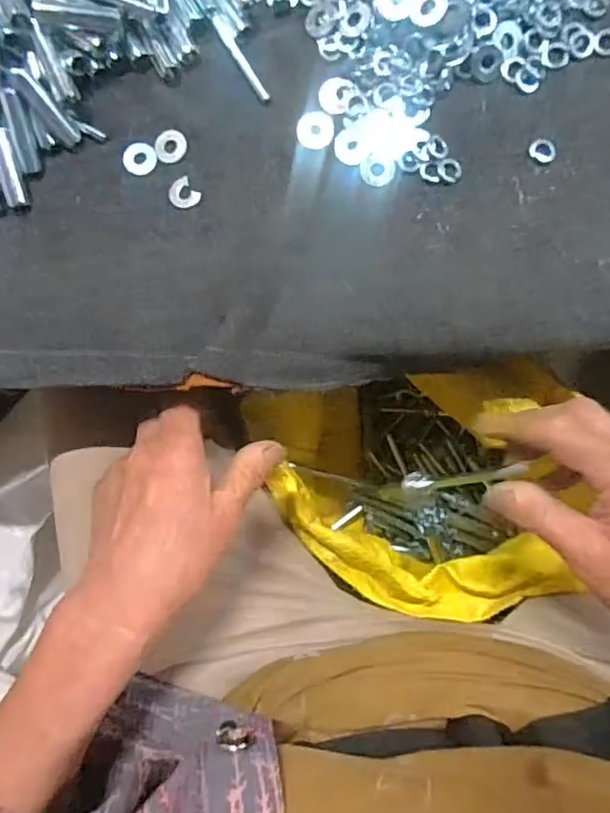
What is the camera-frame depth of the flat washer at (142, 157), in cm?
32.6
